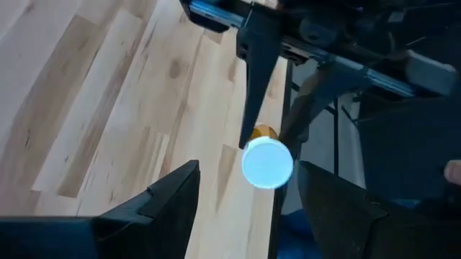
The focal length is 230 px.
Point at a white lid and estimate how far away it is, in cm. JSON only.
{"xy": [266, 158], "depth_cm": 13.3}
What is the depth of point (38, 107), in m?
0.272
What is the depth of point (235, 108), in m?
0.447
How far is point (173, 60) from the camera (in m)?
0.391
